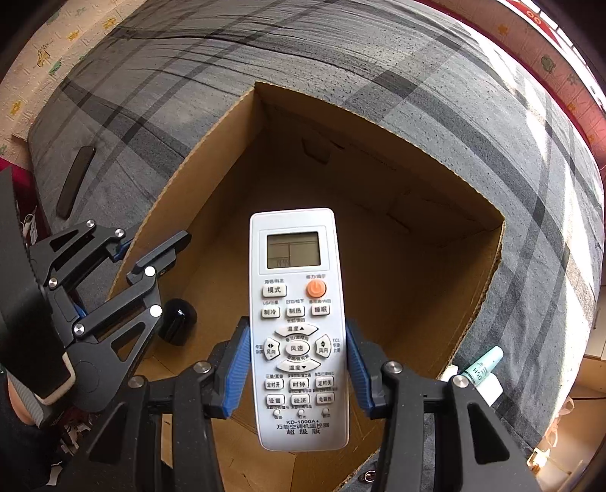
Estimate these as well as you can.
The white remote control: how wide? Around 45 mm
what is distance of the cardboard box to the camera Around 220 mm
